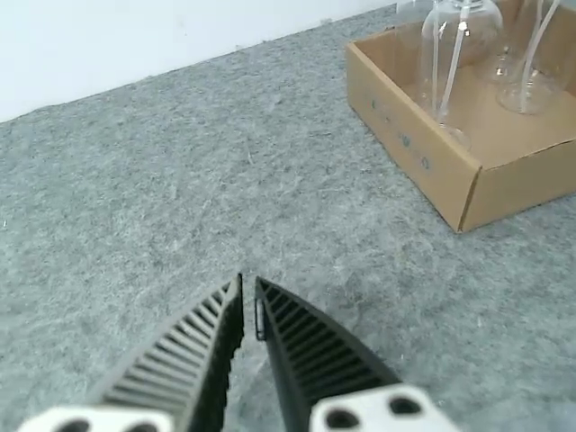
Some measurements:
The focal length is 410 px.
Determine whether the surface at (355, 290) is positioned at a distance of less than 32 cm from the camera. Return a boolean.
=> True
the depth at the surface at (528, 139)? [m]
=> Approx. 0.283 m
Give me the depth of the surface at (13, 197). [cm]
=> Approx. 31.3 cm
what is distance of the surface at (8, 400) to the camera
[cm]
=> Approx. 20.8 cm
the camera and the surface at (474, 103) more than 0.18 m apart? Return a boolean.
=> True
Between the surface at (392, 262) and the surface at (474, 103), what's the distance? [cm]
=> Approx. 16.9 cm
